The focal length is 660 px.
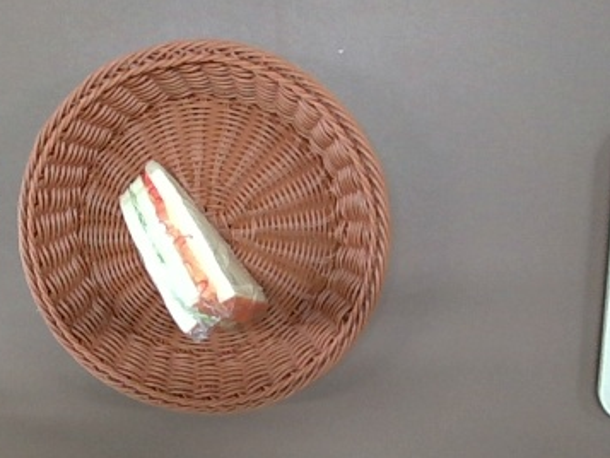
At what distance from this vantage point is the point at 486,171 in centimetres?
57.5

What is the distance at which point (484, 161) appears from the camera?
22.58 inches

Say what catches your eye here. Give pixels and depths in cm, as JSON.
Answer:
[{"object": "sandwich", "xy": [187, 248], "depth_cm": 48.0}, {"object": "basket", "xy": [301, 144], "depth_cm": 55.5}]

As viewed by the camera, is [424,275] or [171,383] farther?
[424,275]

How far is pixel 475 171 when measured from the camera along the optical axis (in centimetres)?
57.4

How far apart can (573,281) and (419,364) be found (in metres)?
0.149

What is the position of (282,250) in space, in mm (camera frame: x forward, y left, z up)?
(563, 20, -19)

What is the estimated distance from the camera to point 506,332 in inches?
23.33

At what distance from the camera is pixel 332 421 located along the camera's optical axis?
0.598 m

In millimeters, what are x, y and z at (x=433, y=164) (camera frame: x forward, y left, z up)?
(572, -105, 51)

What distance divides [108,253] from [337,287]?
0.198 meters

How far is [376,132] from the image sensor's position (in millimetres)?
568

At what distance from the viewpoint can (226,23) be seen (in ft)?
1.814

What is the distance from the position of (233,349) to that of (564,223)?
0.302 m

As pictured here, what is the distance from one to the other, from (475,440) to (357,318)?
185 millimetres

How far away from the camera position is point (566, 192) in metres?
0.580
